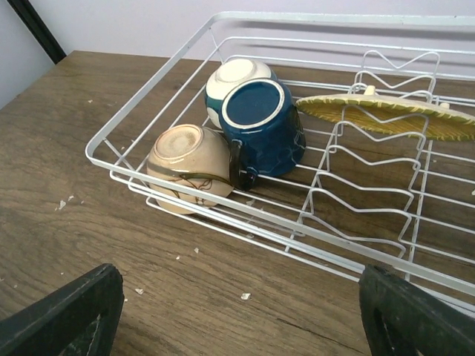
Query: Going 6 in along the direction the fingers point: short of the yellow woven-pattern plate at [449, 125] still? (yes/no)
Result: yes
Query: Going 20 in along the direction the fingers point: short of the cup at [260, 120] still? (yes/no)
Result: no
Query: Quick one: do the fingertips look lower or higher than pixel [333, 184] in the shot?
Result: lower
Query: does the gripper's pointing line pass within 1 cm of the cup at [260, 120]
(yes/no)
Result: no
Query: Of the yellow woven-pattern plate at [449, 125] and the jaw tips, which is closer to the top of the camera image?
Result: the yellow woven-pattern plate at [449, 125]
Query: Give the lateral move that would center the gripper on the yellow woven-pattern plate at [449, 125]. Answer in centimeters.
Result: 18.6 cm to the right
